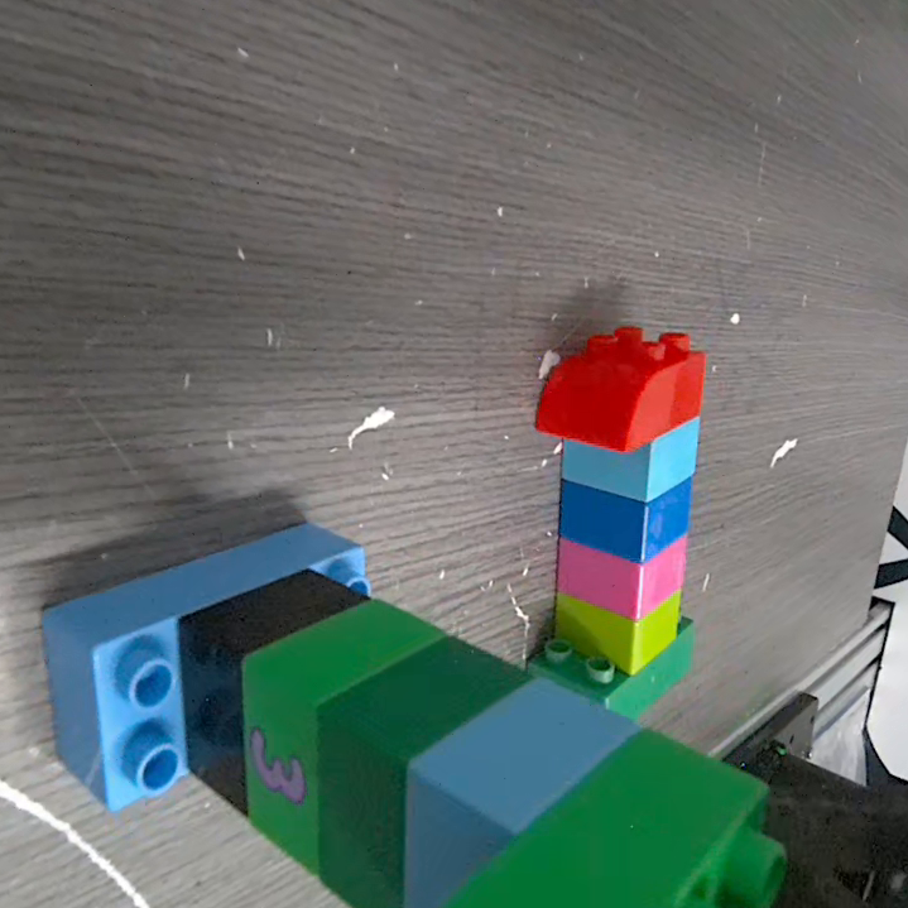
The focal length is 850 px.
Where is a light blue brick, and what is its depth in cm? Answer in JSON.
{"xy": [644, 471], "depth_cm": 25.1}
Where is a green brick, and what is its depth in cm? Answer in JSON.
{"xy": [383, 724], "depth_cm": 12.1}
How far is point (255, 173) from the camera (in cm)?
16.3
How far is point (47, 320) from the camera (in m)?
0.140
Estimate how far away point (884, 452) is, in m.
0.595
